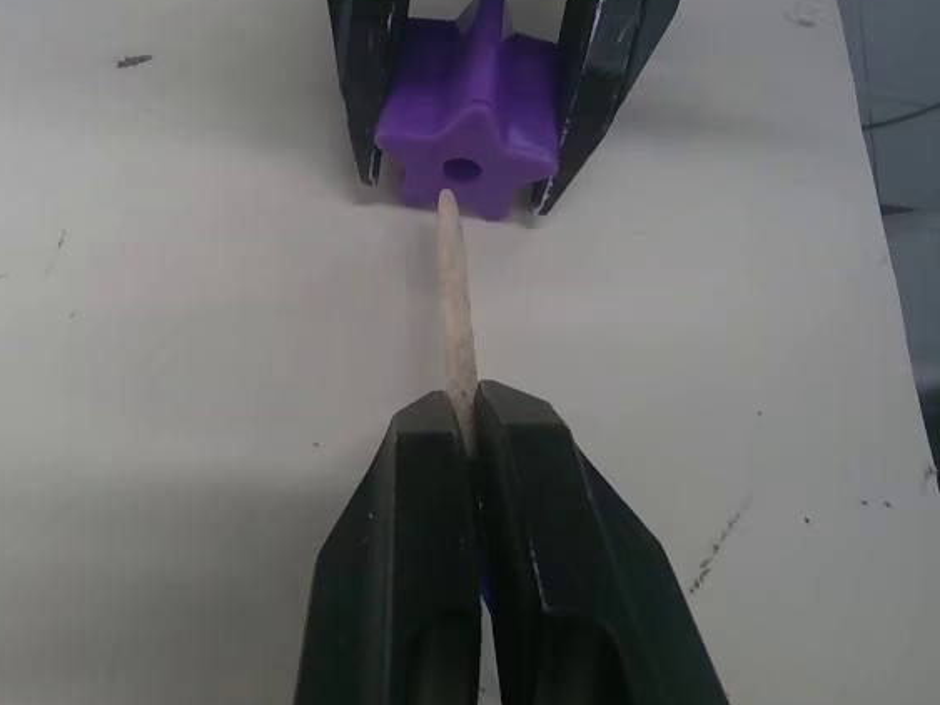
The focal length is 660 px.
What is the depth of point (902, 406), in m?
0.121
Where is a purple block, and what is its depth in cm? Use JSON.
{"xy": [466, 122], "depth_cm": 10.7}
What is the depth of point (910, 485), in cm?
11.5
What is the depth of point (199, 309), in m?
0.120
